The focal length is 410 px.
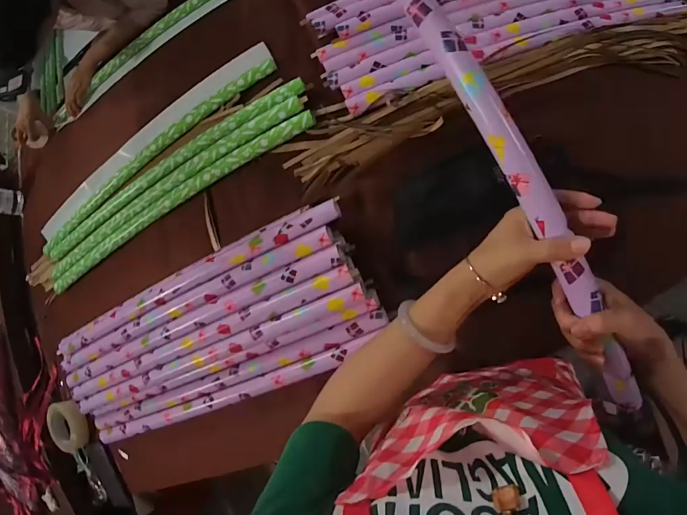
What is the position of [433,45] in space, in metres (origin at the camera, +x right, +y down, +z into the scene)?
(0.069, -0.180, 0.306)

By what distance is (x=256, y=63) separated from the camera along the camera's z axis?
26.71 inches

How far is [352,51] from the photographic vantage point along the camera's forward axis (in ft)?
2.047

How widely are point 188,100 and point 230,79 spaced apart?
0.096 metres

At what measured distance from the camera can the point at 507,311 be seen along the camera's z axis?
2.262 feet

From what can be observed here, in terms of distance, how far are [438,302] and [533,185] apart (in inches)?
5.30

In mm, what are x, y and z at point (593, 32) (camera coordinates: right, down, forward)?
(408, -393, 526)

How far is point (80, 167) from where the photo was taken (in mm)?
798

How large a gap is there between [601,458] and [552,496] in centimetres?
4.2

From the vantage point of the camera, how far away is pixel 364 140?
2.029 feet

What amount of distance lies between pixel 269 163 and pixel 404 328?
1.373ft

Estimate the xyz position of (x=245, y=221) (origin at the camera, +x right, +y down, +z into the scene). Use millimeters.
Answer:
(-169, -60, 688)

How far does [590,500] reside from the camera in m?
0.184

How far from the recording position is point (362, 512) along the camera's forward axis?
9.19 inches

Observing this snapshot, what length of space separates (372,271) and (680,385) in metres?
0.451

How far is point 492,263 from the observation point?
337 mm

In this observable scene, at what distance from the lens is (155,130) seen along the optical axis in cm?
72.5
